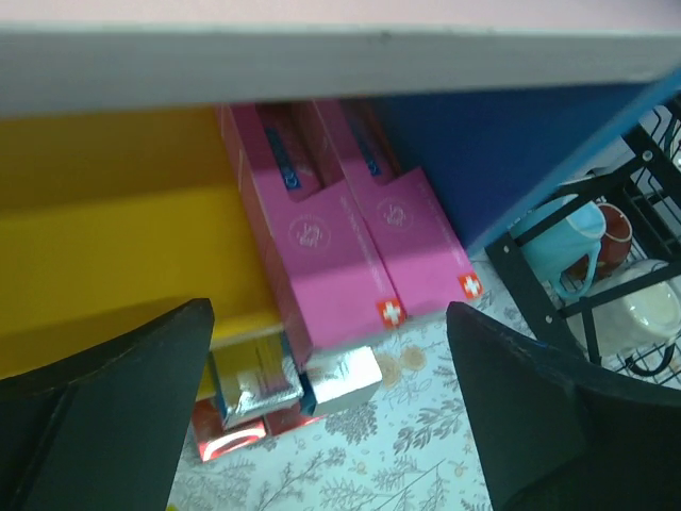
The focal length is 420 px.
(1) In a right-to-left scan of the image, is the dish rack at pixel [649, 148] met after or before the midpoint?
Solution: before
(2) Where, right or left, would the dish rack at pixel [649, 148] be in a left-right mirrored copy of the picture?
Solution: left
